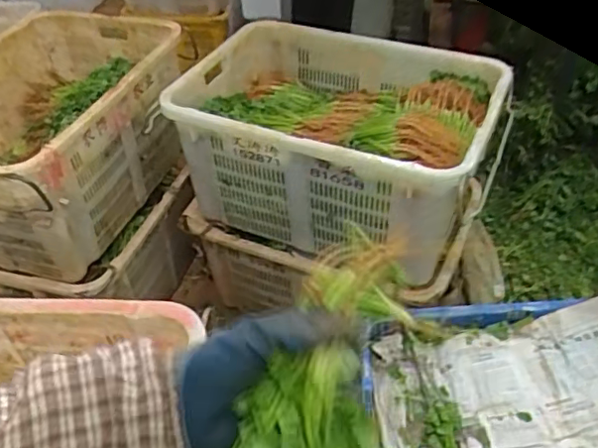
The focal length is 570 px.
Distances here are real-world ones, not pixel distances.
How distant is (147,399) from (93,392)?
0.032 meters

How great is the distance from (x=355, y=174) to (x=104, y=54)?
94.2 centimetres

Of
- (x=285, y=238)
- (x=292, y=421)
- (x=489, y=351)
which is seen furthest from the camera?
(x=285, y=238)

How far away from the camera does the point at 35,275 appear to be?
1351mm

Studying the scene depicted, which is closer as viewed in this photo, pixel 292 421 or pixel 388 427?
pixel 292 421

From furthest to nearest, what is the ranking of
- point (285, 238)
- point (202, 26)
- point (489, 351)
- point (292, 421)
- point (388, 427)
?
point (202, 26) → point (285, 238) → point (489, 351) → point (388, 427) → point (292, 421)

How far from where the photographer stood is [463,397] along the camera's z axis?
110.1 cm

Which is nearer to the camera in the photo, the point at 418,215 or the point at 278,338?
the point at 278,338

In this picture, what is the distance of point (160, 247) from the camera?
1679mm

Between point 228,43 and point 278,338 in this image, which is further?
point 228,43

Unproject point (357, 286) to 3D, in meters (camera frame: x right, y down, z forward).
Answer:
(0.037, 0.040, 0.359)

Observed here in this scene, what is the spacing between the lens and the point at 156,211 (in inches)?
60.93

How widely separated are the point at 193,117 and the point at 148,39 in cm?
48.5

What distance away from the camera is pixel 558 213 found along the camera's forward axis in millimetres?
1810

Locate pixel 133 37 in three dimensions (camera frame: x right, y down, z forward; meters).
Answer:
(-0.463, -0.523, 1.597)

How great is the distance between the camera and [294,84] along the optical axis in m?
1.531

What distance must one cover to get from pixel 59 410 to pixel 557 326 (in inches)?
44.83

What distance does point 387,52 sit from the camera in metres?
1.404

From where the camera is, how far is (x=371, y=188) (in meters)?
1.111

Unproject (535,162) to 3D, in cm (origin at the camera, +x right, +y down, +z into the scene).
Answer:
(76.6, -20.1, 185.5)

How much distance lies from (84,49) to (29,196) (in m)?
0.721

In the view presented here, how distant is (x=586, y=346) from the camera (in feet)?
3.869

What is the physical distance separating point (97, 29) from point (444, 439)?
1.382 meters
